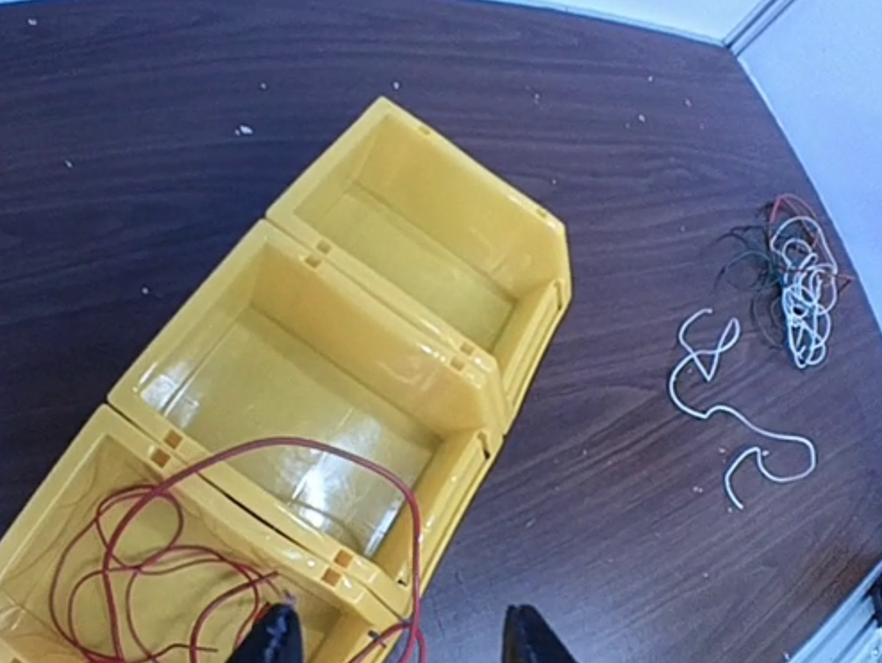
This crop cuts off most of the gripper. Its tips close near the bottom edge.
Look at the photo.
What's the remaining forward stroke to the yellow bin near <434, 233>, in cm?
About 34.1 cm, forward only.
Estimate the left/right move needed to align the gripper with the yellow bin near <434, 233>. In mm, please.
Something like 23 mm right.
